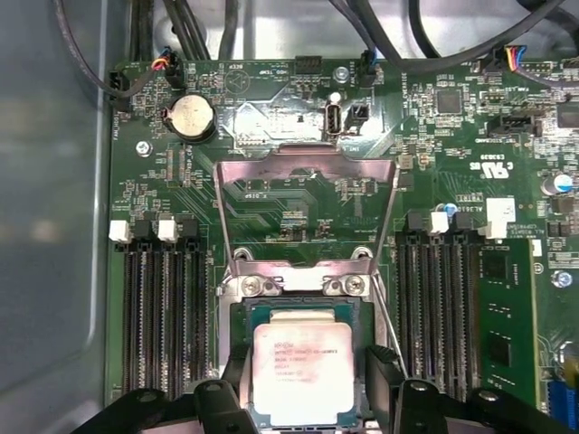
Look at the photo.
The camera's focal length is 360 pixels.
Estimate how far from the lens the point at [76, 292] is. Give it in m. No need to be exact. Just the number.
0.15
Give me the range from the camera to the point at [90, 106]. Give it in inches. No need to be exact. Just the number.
6
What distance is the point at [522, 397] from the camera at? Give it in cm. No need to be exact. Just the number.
13
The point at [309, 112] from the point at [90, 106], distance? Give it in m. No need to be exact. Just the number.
0.10
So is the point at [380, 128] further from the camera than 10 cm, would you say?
Yes.
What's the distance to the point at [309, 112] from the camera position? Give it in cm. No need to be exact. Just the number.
17
